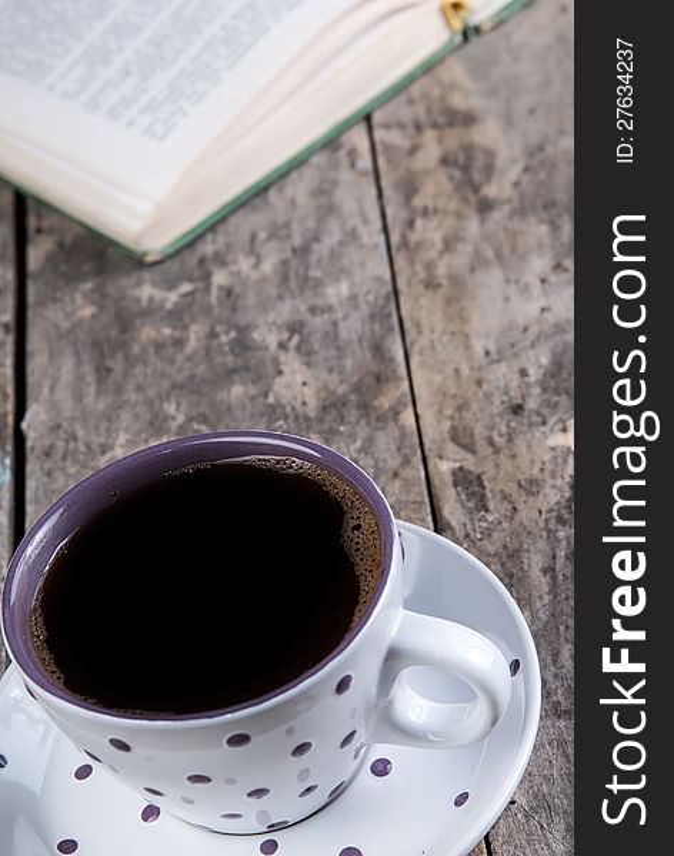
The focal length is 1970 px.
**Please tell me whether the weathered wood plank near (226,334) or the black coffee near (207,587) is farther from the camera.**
weathered wood plank

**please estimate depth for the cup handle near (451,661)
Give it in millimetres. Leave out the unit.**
420

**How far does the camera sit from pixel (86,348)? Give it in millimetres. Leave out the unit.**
595

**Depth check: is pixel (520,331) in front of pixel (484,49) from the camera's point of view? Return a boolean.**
True

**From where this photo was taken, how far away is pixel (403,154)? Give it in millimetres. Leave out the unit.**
645

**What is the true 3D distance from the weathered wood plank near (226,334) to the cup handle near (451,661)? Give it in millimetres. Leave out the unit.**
200

